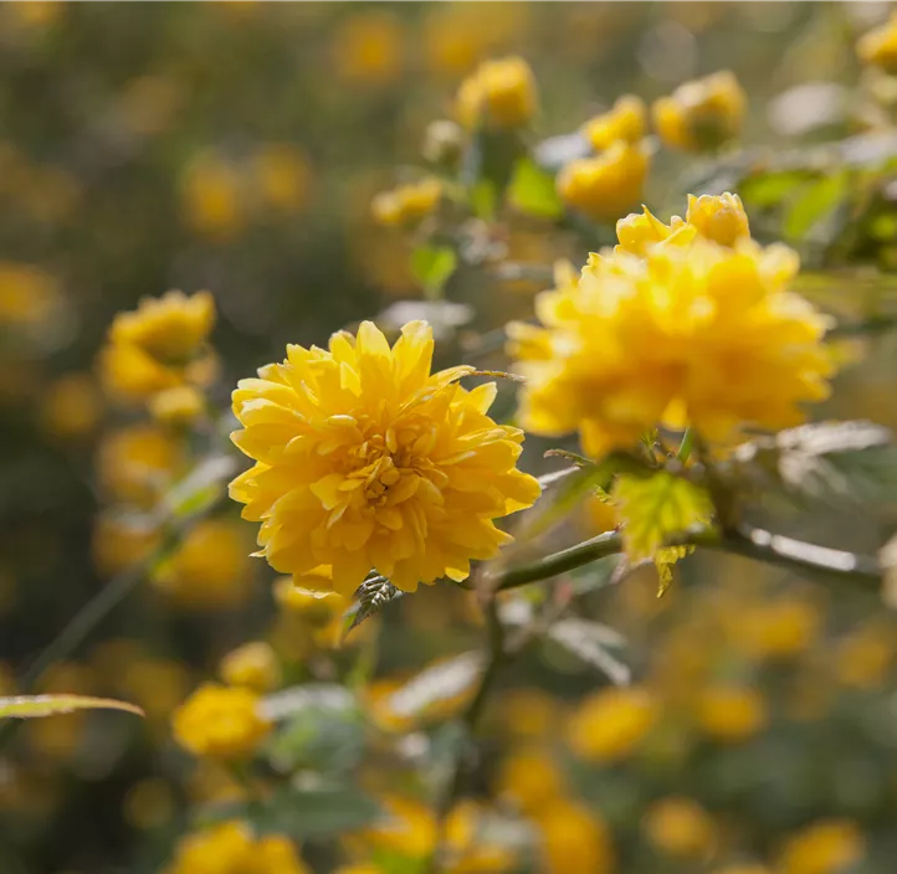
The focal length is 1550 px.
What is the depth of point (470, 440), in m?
0.237
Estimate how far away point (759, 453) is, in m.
0.222
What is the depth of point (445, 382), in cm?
23.8
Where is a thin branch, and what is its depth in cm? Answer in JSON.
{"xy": [700, 538], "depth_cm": 22.3}
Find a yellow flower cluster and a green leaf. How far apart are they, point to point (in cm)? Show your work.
Yellow flower cluster: at (672, 337), depth ≈ 19.9 cm
Green leaf: at (659, 517), depth ≈ 21.3 cm
Offset in the image plane ≈ 2.4 cm
Depth offset = 21.3 - 19.9 = 1.4 cm
Distance = √(offset in the image plane² + depth offset²) = √(2.4² + 1.4²) = 2.8 cm
